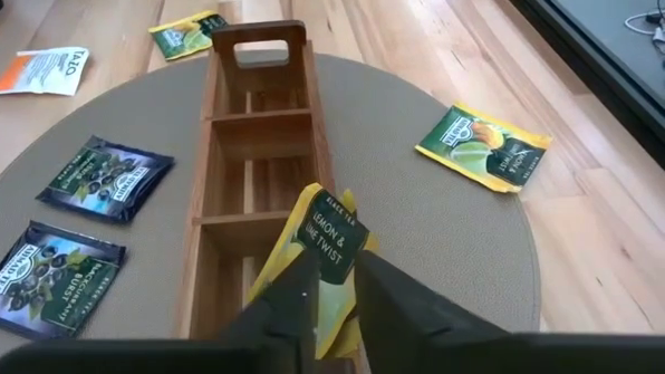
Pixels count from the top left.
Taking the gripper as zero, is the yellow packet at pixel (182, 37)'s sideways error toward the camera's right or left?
left

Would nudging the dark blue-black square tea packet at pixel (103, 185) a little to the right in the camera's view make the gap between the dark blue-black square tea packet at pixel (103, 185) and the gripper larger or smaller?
smaller

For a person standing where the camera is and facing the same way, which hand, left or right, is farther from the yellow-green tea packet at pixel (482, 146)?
left

